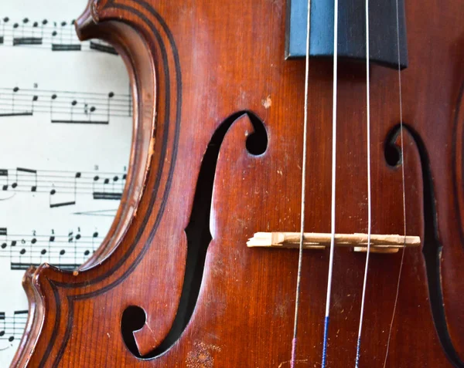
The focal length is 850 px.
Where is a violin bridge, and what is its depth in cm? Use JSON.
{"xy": [339, 241], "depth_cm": 24.1}
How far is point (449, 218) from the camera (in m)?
0.263
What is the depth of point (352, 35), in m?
0.255
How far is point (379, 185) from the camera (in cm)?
25.8
